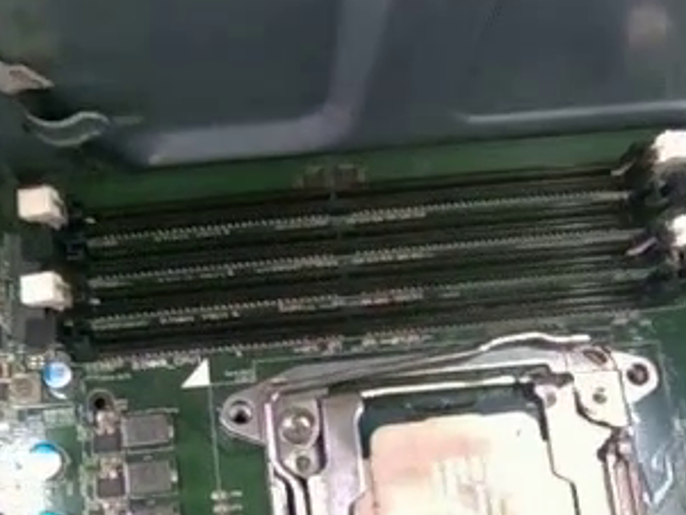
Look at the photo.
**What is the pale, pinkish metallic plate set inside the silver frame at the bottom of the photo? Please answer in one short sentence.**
It is a computer processor (CPU) seated in its socket.

**I want to know how far the point at (55, 21) is from the camera.**
Approx. 17.3cm

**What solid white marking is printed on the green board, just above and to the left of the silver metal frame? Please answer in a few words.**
A solid white triangle

**Say the depth of the cpu at (456, 507).**
Approx. 19.9cm

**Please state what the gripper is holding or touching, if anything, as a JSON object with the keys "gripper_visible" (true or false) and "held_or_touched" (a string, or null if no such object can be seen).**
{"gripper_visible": false, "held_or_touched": null}

